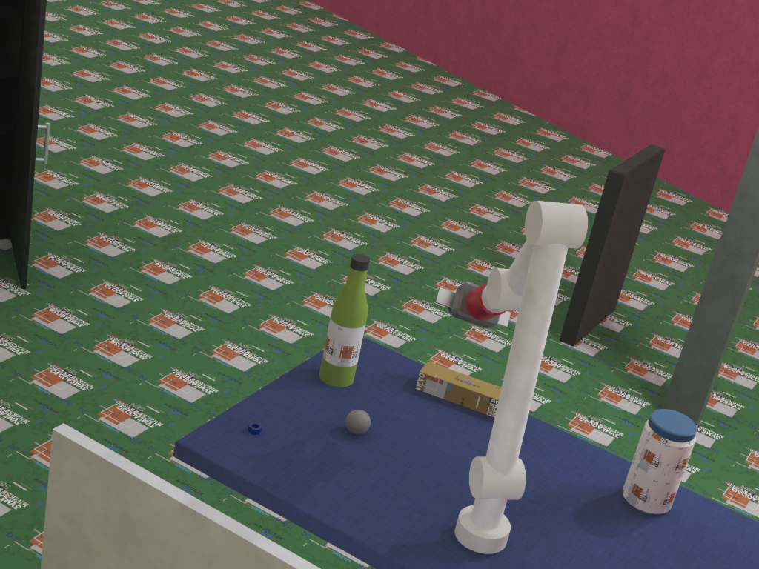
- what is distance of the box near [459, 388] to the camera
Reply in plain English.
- Depth: 6.9 ft.
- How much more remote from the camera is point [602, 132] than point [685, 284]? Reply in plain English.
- Around 3.8 ft, I think.
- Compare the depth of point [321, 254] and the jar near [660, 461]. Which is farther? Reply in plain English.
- It's point [321, 254].
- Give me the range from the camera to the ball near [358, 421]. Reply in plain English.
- About 6.4 ft.
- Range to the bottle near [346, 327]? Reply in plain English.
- Around 6.7 ft.
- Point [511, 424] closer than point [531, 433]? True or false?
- True
